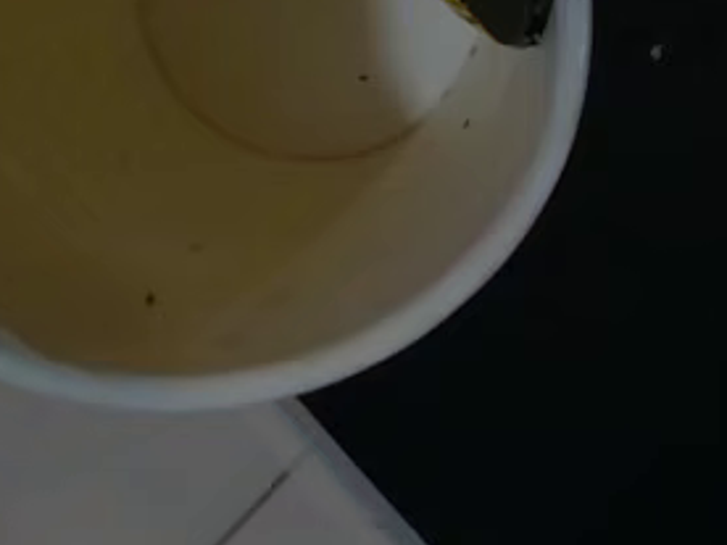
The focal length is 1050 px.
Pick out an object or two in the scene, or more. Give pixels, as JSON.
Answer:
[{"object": "white noodle cup", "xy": [72, 96]}]

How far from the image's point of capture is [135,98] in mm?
165

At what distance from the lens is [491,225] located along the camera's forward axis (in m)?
0.106

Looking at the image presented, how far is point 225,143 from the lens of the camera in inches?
6.43

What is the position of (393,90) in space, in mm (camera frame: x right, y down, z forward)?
(5, -28, 159)

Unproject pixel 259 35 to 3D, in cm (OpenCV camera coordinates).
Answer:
(-1.7, -3.8, 16.7)

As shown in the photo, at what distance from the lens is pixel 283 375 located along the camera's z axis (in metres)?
0.114

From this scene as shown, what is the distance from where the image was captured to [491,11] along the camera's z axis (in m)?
0.088

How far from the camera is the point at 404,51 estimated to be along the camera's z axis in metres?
0.155

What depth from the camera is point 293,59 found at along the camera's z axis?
0.543ft

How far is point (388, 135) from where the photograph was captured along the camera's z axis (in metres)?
0.164
